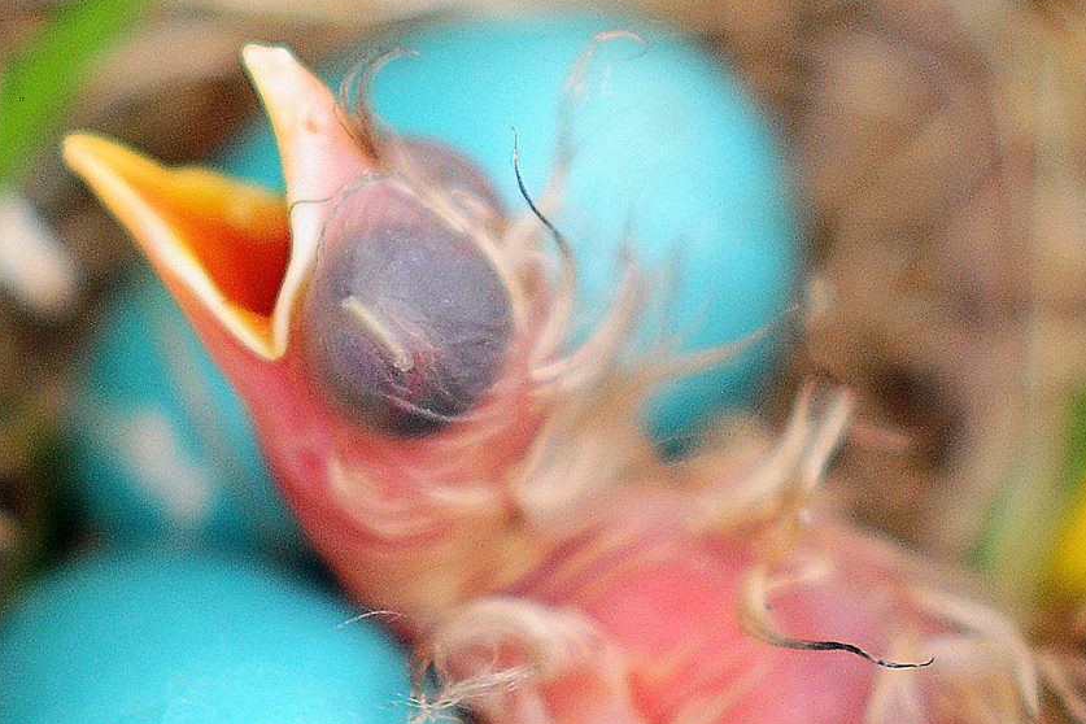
depth to the pink featherless hatchling near (641, 645):
6.8 cm
measured depth of the blue egg near (614, 216):
7.7 cm
pixel (227, 671) → the pink featherless hatchling near (641, 645) length:
1.5 cm
pixel (869, 120) distance from lens:
9.8 cm
depth of pixel (227, 671):
6.5 cm
closer: pixel (147, 636) or pixel (1073, 488):
pixel (147, 636)
